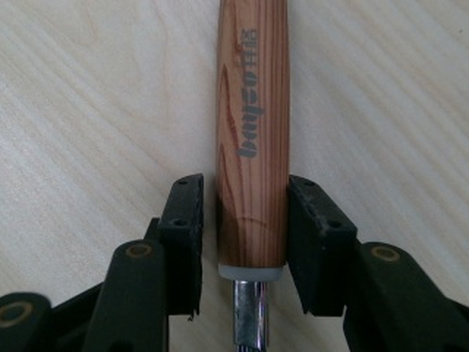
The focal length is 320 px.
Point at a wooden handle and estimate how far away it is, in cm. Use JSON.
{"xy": [252, 44], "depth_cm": 8.6}
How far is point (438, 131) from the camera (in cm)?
12.0
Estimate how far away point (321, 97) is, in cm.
11.7
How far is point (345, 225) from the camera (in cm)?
6.9
